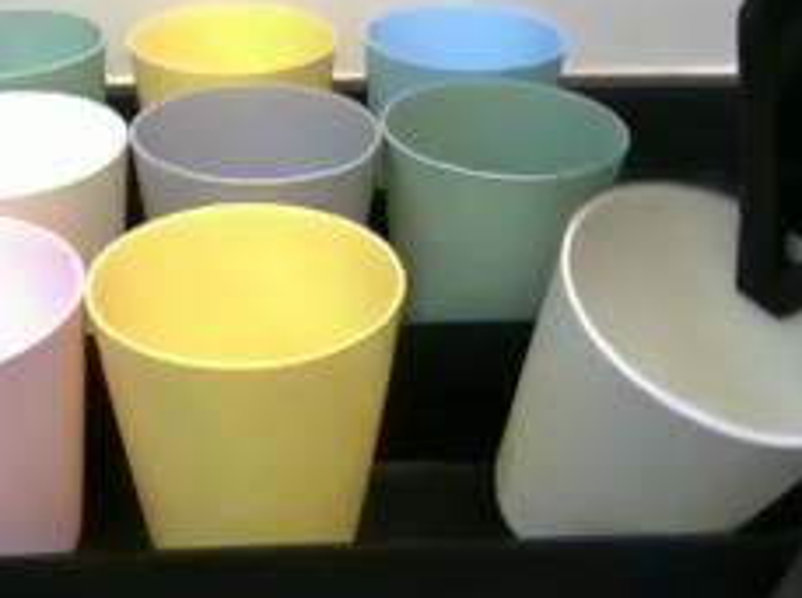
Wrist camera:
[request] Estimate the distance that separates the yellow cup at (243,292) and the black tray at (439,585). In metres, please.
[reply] 0.095 m.
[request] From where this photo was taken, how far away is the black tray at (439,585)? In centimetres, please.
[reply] 27.1 cm.
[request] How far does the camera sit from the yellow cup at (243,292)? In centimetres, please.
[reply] 31.0 cm.
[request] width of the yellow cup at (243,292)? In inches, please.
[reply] 2.5 in.
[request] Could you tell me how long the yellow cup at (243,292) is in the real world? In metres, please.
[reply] 0.089 m.
